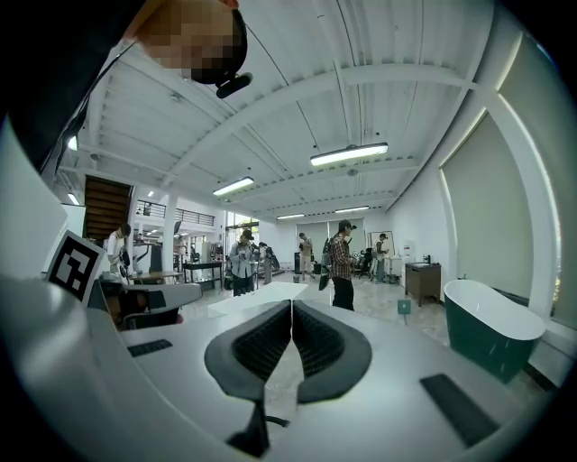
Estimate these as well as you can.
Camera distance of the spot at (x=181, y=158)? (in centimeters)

The spot at (x=181, y=158) sits about 196.4 cm away.

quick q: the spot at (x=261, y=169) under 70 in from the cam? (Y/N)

N

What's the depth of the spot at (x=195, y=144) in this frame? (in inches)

It's roughly 70.4 in from the lens.

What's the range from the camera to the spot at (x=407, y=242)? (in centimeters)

Roughly 316.6 cm from the viewpoint.

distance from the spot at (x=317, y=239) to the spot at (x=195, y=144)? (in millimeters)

Estimated: 4567 mm.

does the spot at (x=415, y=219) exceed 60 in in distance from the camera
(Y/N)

Y

